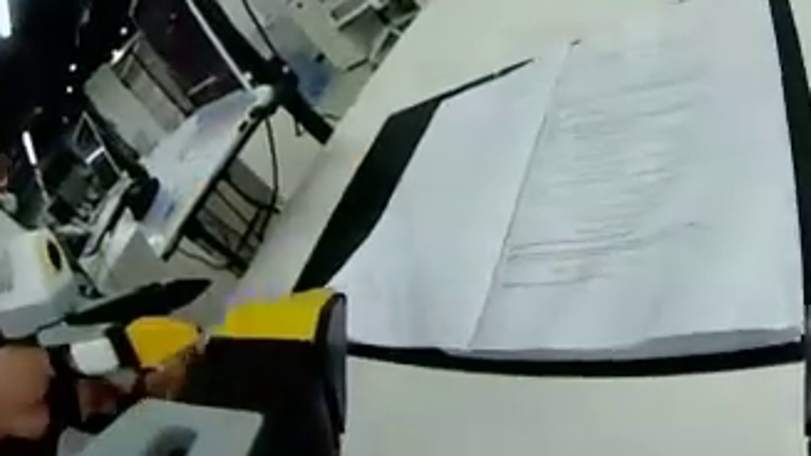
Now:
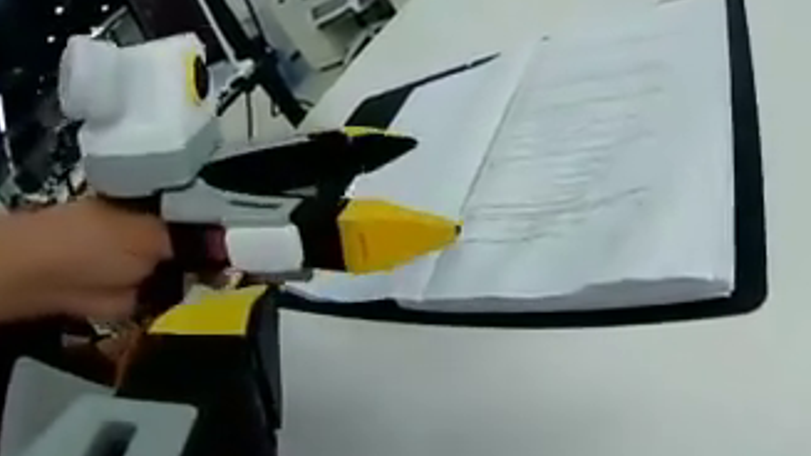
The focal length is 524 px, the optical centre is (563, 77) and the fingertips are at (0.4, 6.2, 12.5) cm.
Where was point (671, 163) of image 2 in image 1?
[727, 187]
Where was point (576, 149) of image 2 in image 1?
[622, 174]
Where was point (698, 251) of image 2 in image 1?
[765, 296]
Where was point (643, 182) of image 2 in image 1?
[700, 211]
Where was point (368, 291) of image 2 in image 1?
[412, 338]
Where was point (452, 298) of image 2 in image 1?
[502, 349]
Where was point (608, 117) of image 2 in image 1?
[654, 135]
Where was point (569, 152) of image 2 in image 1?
[614, 177]
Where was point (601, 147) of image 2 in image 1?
[649, 171]
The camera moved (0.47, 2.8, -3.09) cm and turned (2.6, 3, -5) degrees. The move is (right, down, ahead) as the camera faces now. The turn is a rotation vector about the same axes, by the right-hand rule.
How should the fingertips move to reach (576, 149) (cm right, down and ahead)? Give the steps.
Same point in image 1: (622, 174)
Lens distortion: small
Without the rotation = (622, 174) rotated by (-2.6, -3, 5) degrees = (585, 202)
Disparity in y = 202 − 149 = 53 px
Pixels from centre = 202 − 77 = 125 px
Depth = (focal length × move down − pixels from centre × move ahead) ÷ disparity = (524 × 2.8 − 125 × (-3.09)) ÷ 53 = (1467.2 − (-386.25)) ÷ 53 = 1853.45 ÷ 53 = 35.0 cm
Right of the camera = (x − centre x) × depth ÷ focal length = (576 − 563) × 35.0 ÷ 524 = 0.9 cm
Down from the camera = (y − centre y) × depth ÷ focal length = (149 − 77) × 35.0 ÷ 524 = 4.8 cm
Offset = (right, down, depth) − fingertips = (0.9, 4.8, 35.0) − (0.4, 6.2, 12.5) = (0.5, -1.4, 22.5) cm
Is that point where the fingertips would close? no
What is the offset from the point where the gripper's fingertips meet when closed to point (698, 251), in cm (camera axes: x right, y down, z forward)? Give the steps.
Same point in image 1: (765, 296)
Lens distortion: too large to triangulate
Depth ≈ 23.3 cm
Right of the camera ≈ 6.4 cm
Down from the camera ≈ 8.3 cm
Offset = (right, down, depth) − fingertips = (6.4, 8.3, 23.3) − (0.4, 6.2, 12.5) = (6.0, 2.1, 10.8) cm
Is that point where the fingertips would close? no
